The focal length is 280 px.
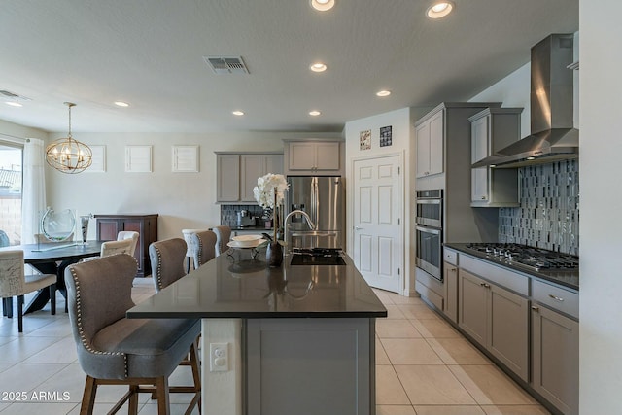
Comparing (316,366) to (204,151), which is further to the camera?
(204,151)

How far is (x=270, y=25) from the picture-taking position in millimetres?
2150

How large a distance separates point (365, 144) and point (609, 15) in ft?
10.8

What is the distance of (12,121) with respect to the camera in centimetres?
479

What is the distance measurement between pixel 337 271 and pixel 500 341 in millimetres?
1506

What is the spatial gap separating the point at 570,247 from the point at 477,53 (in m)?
1.86

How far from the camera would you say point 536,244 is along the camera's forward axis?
2.66m

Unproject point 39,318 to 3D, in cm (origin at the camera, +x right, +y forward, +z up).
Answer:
(-315, 324, -129)

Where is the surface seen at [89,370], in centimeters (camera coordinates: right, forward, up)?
(-103, 130, -76)

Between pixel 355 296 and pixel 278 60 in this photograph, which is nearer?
pixel 355 296

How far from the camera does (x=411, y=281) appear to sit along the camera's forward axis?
397 centimetres

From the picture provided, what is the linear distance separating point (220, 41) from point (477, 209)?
3078 mm

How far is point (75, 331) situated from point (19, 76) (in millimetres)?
3335

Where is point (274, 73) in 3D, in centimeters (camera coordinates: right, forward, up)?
(-39, 296, 142)

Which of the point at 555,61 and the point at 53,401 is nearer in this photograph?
the point at 53,401

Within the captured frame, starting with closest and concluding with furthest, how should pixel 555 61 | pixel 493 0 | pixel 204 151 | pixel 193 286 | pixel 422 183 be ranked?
1. pixel 193 286
2. pixel 493 0
3. pixel 555 61
4. pixel 422 183
5. pixel 204 151

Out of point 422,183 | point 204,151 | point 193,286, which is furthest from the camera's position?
point 204,151

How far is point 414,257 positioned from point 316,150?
93.8 inches

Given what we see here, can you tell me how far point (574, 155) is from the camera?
6.50 ft

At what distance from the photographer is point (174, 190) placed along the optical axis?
5.58 m

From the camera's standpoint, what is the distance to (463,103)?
3055 mm

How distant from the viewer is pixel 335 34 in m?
2.26

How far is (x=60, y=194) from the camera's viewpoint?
5.54 meters
